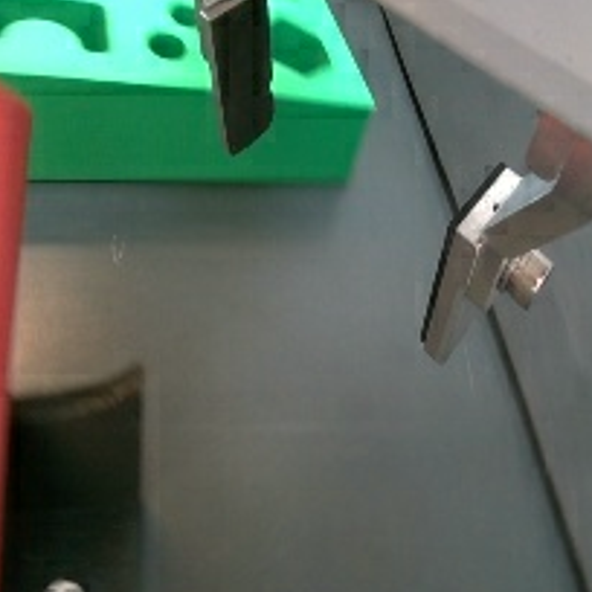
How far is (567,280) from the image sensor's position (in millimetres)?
270

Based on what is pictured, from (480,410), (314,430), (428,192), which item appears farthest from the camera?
(428,192)

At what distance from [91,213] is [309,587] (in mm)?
182

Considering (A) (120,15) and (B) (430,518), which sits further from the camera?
(A) (120,15)

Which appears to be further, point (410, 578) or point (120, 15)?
point (120, 15)

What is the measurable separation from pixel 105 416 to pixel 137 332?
93mm

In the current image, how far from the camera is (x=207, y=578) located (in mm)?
178

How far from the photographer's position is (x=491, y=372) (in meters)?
0.274

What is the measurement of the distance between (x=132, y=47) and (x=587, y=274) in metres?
0.279

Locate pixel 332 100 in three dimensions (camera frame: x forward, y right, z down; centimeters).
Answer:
(27.8, 2.2, -9.0)

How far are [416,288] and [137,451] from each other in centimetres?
19.7

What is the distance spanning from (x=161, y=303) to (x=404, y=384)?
135 millimetres

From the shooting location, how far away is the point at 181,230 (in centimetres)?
26.1

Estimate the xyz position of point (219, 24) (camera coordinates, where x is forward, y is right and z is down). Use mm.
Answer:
(136, -23, -61)

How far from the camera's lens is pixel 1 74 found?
211 mm

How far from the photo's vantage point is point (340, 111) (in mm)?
284

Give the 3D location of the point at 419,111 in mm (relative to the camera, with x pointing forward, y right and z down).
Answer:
(406, 112, -125)

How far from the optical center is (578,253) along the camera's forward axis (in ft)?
0.891

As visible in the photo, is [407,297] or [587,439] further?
[407,297]

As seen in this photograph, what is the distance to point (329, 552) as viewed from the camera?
0.195 metres

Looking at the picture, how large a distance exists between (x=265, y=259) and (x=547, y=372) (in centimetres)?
17.3

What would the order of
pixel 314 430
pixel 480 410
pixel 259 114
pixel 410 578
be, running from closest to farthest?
pixel 259 114, pixel 410 578, pixel 314 430, pixel 480 410

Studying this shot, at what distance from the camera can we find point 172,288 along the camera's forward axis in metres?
0.240
